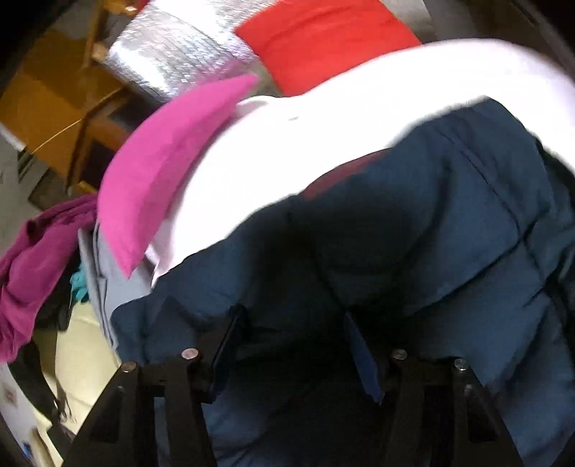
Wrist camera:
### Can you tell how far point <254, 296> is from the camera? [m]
0.127

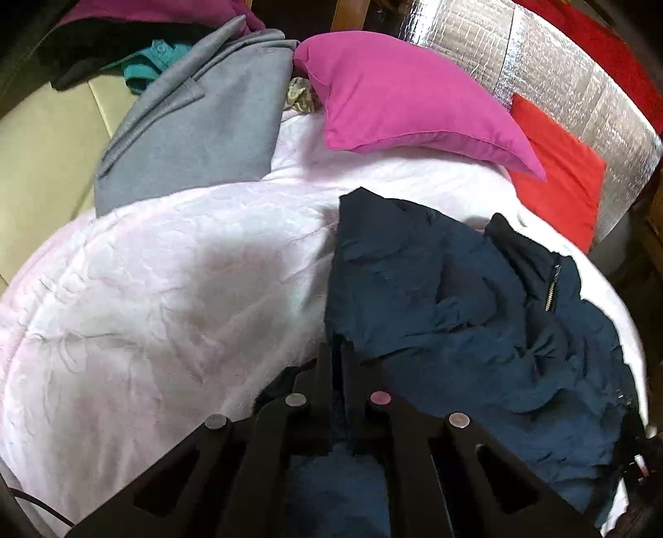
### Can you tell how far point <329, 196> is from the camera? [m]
0.301

